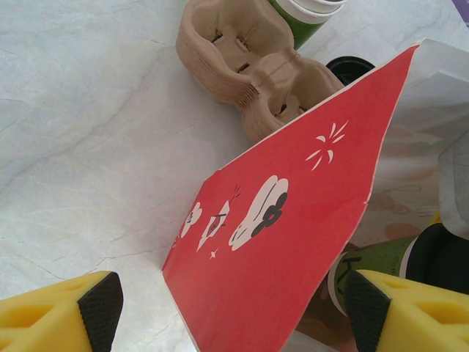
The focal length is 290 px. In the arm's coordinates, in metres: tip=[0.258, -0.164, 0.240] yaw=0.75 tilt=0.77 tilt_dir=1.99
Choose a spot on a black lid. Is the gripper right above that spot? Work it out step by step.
Black lid: pixel (347, 69)
Going straight down, the gripper lands at: (169, 266)
Offset right in the image: about 0.214 m
Offset up in the image: about 0.241 m
Image right, in the arm's axes = (cos(yaw), sin(yaw)) = (cos(0.75), sin(0.75)) = (0.732, 0.682)
Image up, in the arm's axes = (-sin(yaw), cos(yaw)) = (-0.682, 0.732)
Move = offset right * image right + offset up * image up = 0.214 * (0.732, 0.682) + 0.241 * (-0.682, 0.732) = (-0.008, 0.322) m
Goal = tip + move = (0.258, -0.164) + (-0.008, 0.322) = (0.250, 0.158) m
Distance to move = sqrt((-0.008)^2 + 0.322^2) = 0.322 m
Lined up (within 0.02 m)? 0.322 >= 0.02, so no
